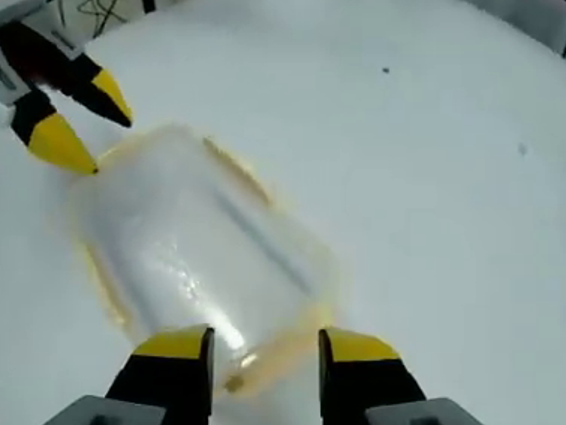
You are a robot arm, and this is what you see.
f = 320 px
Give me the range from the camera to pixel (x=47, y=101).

approximately 14.5 centimeters

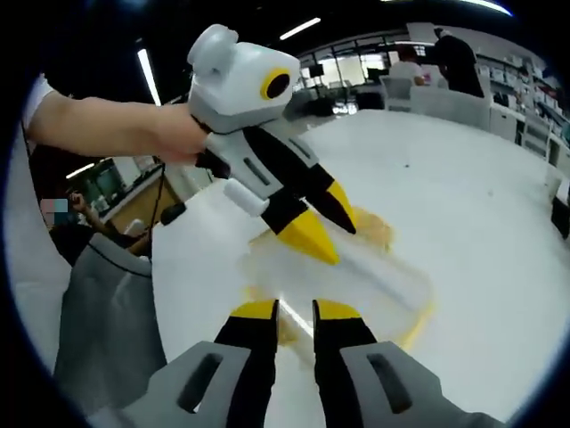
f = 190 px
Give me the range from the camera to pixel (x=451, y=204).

approximately 24.3 centimeters

